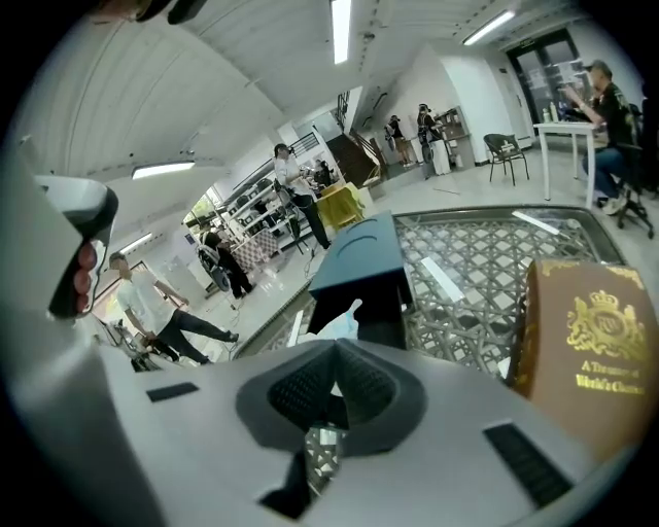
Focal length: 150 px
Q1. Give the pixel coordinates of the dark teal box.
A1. x=359, y=256

